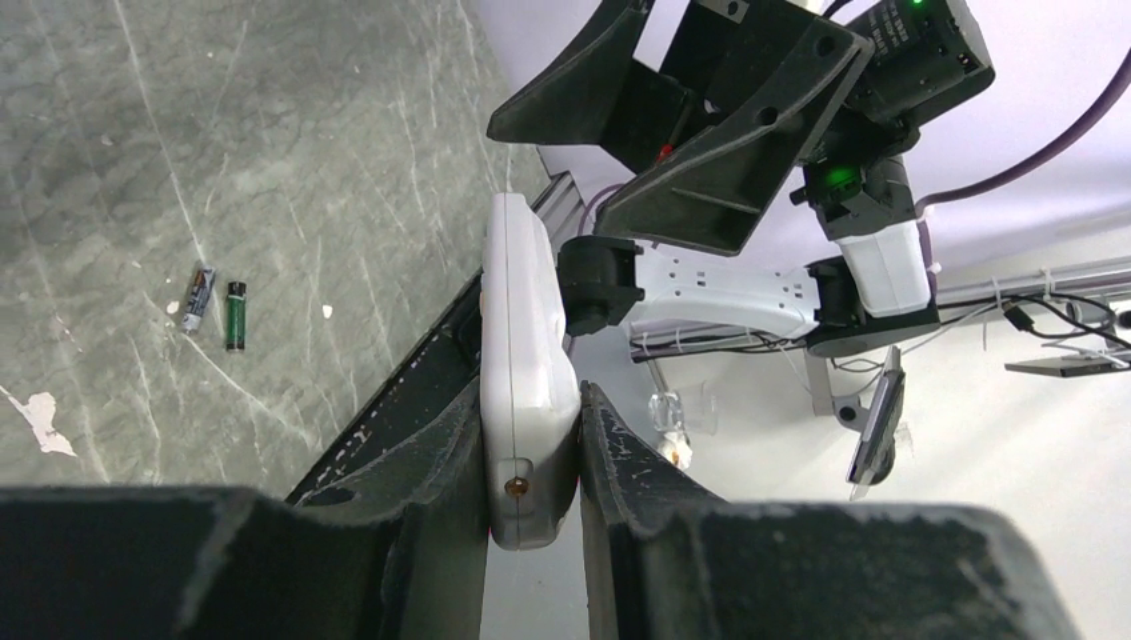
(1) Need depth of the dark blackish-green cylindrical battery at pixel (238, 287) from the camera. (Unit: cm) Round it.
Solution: The camera is 35 cm from the dark blackish-green cylindrical battery at pixel (238, 287).
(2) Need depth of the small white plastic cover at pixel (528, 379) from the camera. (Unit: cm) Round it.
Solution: The camera is 11 cm from the small white plastic cover at pixel (528, 379).
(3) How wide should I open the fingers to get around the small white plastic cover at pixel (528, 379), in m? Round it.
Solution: Around 0.02 m, I'd say.
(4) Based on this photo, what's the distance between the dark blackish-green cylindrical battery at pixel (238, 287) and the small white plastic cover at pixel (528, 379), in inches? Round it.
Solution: roughly 12 in
